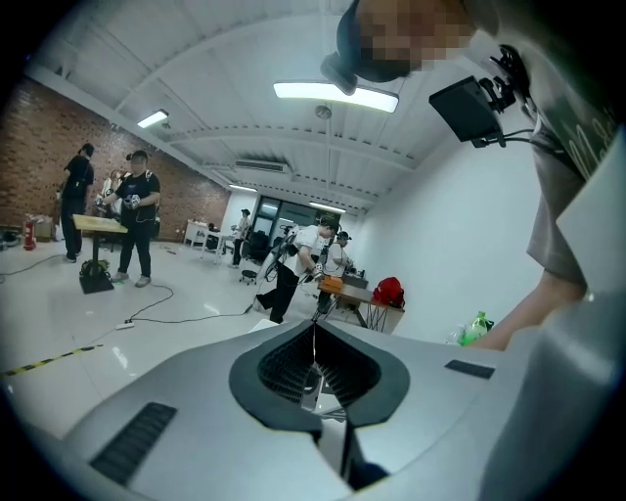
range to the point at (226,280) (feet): 8.6
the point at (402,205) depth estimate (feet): 7.1
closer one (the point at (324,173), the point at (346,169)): point at (346,169)
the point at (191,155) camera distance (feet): 10.7
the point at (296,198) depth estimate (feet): 14.4
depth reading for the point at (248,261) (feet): 14.7
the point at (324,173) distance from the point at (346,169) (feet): 2.2
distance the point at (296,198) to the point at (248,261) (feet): 8.2
